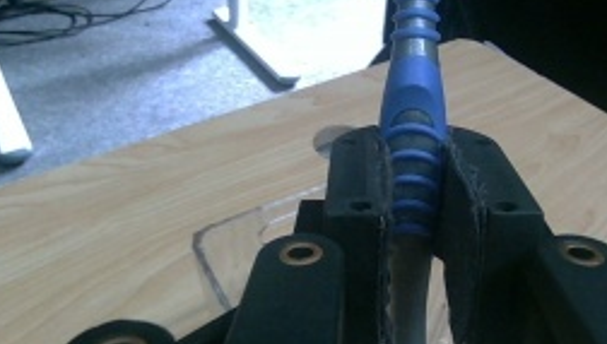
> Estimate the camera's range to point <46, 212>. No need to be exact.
36 cm
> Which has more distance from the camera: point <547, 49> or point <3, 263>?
point <547, 49>
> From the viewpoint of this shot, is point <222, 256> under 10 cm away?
no
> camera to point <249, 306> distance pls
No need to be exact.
6 cm
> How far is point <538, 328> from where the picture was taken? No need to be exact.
7 cm
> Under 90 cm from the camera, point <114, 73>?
no
